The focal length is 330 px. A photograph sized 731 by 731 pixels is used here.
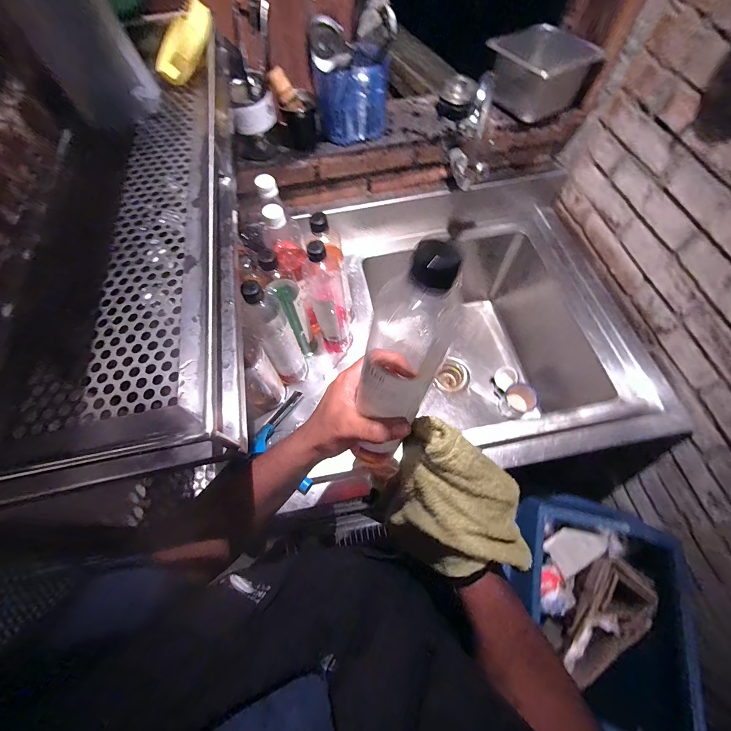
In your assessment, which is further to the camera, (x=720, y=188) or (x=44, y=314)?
(x=720, y=188)

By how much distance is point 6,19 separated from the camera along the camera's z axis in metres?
0.374

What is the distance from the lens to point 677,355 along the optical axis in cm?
62.7

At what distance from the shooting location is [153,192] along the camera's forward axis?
385 millimetres

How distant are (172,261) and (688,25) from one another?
2.767 ft

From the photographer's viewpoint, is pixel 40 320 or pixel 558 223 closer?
pixel 40 320

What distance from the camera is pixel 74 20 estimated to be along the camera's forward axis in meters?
0.402

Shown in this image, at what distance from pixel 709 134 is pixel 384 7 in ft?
1.813

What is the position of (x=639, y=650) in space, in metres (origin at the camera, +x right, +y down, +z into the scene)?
(0.456, 0.474, 0.538)

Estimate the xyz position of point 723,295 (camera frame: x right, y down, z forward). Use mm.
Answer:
(589, -114, 544)

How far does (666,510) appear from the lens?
70.6 cm

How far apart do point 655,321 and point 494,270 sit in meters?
0.420

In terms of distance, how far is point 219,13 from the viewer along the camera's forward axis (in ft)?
1.753

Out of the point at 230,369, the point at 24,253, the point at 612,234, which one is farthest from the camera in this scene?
the point at 612,234

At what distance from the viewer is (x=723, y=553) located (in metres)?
0.609

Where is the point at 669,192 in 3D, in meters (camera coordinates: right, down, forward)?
(0.544, -0.309, 0.594)

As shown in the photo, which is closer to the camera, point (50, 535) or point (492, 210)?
point (50, 535)

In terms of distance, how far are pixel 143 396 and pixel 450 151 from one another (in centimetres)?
76.2

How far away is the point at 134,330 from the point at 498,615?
439mm

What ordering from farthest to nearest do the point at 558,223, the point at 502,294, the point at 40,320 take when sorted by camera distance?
1. the point at 502,294
2. the point at 558,223
3. the point at 40,320

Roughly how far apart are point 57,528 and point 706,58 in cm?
110.8

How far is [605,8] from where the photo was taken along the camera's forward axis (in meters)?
0.605

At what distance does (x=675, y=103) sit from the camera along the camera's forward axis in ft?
1.850
